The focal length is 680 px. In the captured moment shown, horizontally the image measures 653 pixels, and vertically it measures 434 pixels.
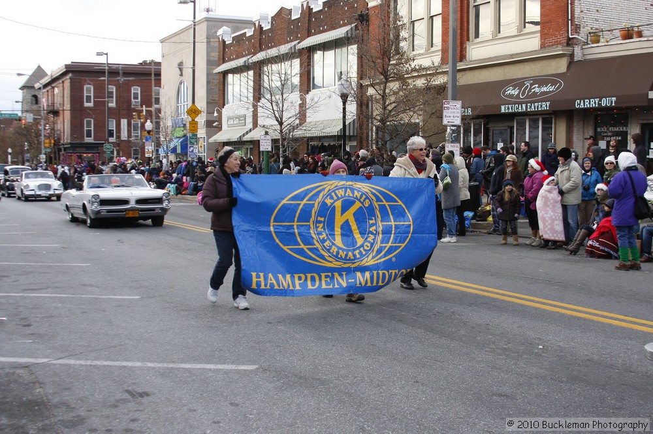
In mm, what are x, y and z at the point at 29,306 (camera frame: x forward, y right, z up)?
(8266, -3628, -1093)

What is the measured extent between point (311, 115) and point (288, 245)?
93.5ft

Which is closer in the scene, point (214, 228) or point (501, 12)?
point (214, 228)

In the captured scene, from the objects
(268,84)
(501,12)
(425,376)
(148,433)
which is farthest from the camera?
(268,84)

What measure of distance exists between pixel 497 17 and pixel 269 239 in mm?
19072

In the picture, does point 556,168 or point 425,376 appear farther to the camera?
point 556,168

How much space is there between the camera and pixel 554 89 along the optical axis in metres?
21.1

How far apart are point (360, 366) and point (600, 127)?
17476 millimetres

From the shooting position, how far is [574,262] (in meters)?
12.3

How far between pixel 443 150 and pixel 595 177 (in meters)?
6.71

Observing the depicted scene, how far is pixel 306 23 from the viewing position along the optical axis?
118 feet

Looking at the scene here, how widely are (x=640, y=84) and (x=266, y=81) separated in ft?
77.3

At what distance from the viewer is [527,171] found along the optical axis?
16312 millimetres

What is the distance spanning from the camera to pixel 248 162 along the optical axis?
31.8m

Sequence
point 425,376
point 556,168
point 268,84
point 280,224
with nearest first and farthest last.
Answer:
point 425,376
point 280,224
point 556,168
point 268,84

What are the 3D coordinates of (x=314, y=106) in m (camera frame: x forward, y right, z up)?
(35.19, -0.63, 5.74)

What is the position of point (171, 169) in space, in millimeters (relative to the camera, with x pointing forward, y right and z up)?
(41062, -9417, 2895)

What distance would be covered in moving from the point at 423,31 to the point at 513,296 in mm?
20489

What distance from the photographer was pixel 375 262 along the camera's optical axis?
317 inches

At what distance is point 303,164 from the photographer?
26.3 m

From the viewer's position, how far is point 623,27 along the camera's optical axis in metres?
20.4

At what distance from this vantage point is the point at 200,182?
32812 mm
